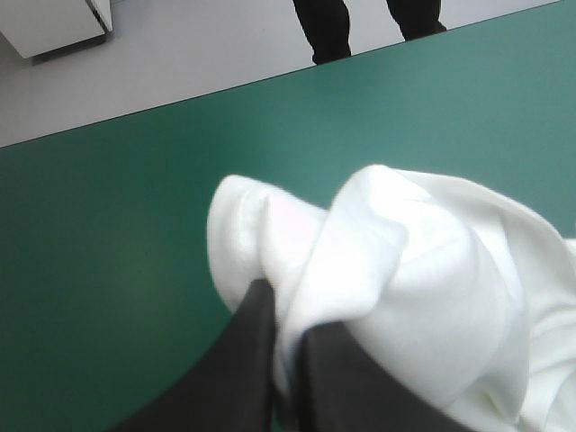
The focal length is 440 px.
i need the depth for the surface at (x=427, y=117)
(a) 54cm (b) 32cm (c) 19cm
a
Let me know the depth of the surface at (x=178, y=28).
(a) 131cm (b) 209cm
b
Along the viewing direction, how far away is the surface at (x=186, y=104)?
(a) 117cm (b) 62cm
b
camera to the surface at (x=110, y=121) longer than camera to the surface at (x=255, y=256)?
(a) No (b) Yes
b
Which is farther from the spot the photo was taken from, the surface at (x=182, y=189) or the surface at (x=264, y=57)?
(a) the surface at (x=182, y=189) (b) the surface at (x=264, y=57)
b
